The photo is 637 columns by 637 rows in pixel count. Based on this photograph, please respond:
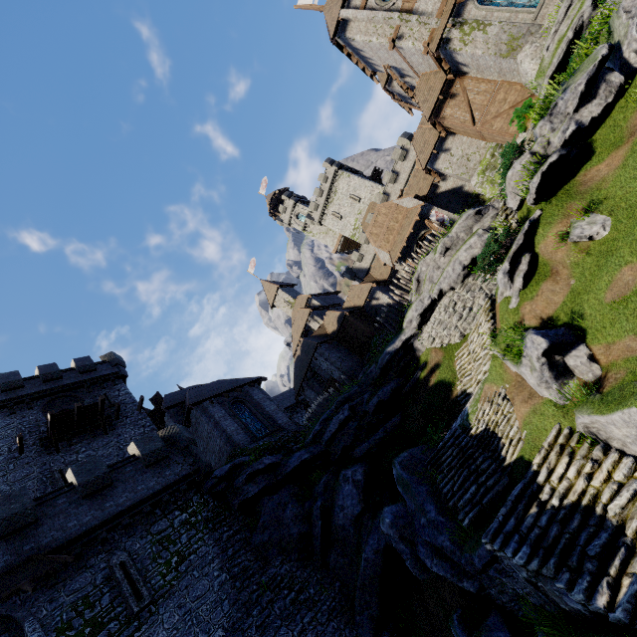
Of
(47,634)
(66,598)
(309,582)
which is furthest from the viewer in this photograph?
(309,582)

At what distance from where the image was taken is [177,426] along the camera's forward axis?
20.4 m

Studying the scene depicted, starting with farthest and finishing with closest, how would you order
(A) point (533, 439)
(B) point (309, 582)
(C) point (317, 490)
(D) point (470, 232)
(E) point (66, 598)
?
(D) point (470, 232) > (C) point (317, 490) > (B) point (309, 582) > (E) point (66, 598) > (A) point (533, 439)

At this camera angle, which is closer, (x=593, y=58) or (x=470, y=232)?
(x=593, y=58)

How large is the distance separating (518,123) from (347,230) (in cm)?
3773

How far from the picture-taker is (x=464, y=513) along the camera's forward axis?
1098cm

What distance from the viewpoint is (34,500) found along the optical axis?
1493cm

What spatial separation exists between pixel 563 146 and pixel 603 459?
10.9 m

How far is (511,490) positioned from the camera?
32.7 ft

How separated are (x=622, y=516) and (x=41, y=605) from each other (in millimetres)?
19504

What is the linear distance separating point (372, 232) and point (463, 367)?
61.0 feet

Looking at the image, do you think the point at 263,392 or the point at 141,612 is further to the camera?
the point at 263,392

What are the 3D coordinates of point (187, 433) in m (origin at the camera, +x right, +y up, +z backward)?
(-8.49, -7.46, -20.67)

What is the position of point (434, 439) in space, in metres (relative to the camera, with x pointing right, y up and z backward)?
(5.84, -6.09, -16.05)

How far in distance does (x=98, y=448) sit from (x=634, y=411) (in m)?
30.1

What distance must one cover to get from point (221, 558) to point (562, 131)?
23.6 meters

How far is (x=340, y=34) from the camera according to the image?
25094mm

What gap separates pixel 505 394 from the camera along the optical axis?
476 inches

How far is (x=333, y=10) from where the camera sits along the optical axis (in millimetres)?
25625

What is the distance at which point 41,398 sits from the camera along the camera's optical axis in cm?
2594

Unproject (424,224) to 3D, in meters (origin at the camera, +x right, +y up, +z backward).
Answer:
(9.69, 8.60, -29.12)

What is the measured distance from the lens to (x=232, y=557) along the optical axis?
1578 cm

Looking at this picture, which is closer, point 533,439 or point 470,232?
point 533,439
